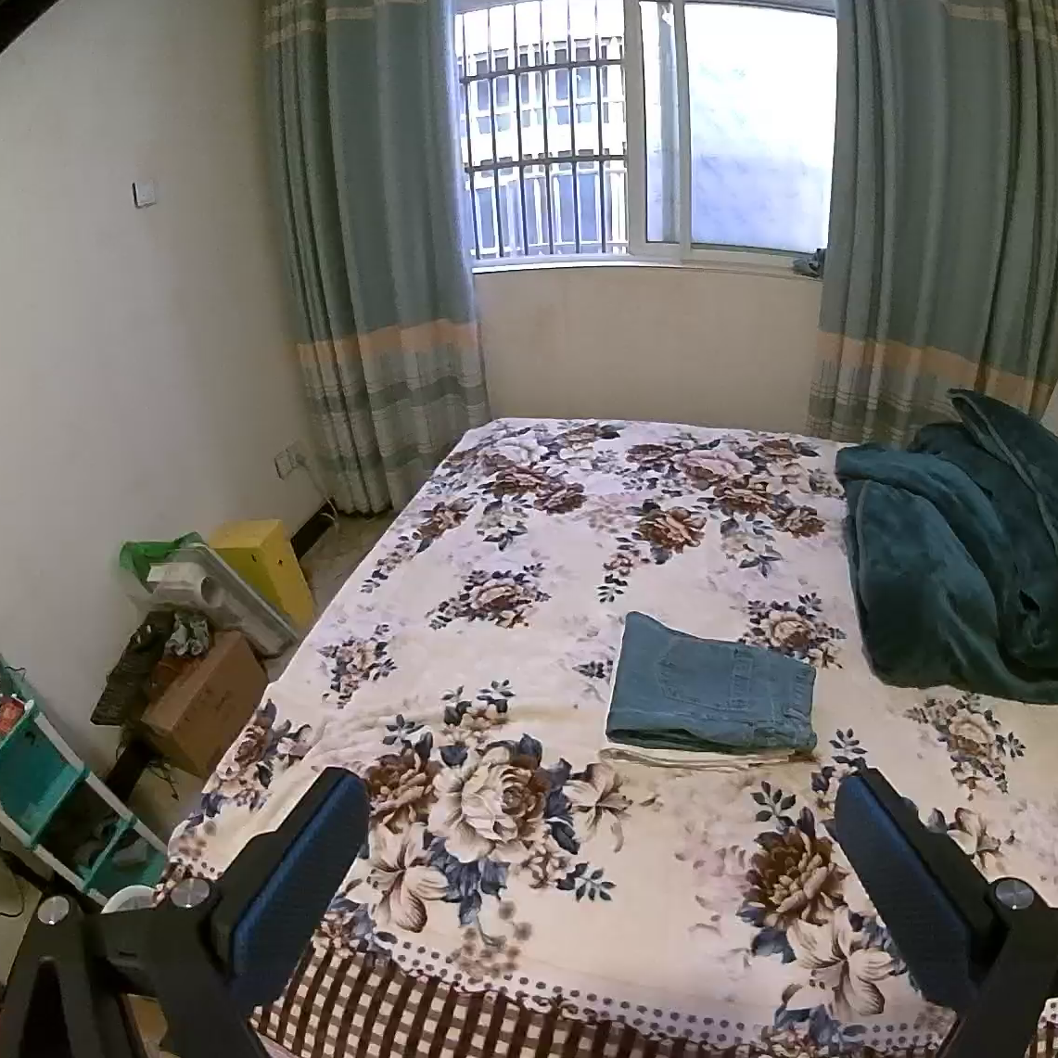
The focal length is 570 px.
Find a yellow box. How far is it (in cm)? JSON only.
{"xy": [265, 555], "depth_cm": 156.5}
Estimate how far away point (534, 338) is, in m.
1.774
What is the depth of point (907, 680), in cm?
88.0
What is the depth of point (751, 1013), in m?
0.518
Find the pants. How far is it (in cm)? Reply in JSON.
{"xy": [710, 699], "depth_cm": 85.0}
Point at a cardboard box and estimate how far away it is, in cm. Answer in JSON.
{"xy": [199, 709], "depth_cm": 127.2}
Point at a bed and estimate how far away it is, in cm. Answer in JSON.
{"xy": [502, 569], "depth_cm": 115.6}
